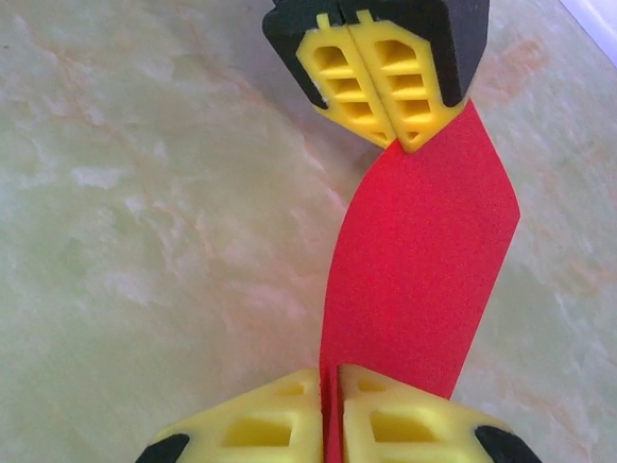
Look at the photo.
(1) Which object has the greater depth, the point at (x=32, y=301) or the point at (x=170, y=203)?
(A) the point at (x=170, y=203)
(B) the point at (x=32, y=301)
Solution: A
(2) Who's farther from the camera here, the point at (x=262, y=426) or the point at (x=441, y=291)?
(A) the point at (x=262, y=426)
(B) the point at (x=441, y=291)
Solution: B
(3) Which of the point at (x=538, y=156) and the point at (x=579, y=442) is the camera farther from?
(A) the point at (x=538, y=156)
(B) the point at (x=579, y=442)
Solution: A
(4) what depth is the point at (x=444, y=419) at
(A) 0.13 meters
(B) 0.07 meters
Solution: B
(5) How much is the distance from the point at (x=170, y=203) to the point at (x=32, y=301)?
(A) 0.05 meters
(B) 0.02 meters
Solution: A
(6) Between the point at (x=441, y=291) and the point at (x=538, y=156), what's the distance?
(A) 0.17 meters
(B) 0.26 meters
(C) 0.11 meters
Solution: A
